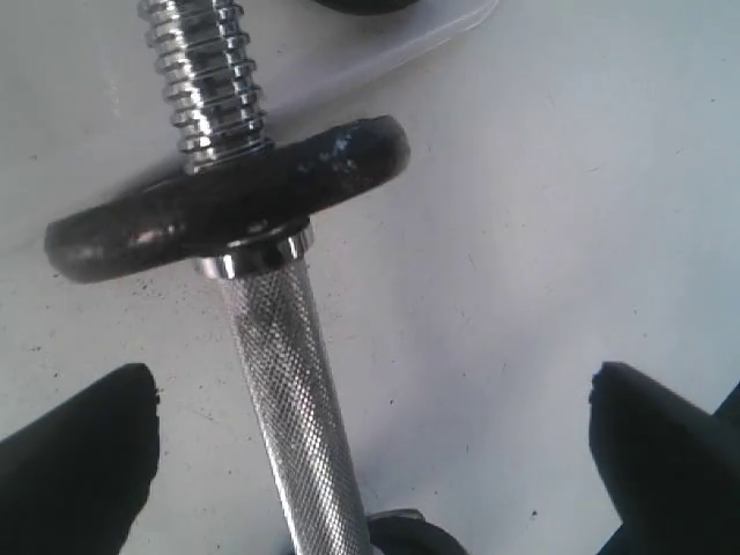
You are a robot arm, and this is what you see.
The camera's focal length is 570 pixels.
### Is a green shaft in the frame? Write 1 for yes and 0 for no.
0

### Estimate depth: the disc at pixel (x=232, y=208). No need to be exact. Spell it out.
eleven centimetres

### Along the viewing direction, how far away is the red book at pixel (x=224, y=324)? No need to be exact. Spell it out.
red book not visible

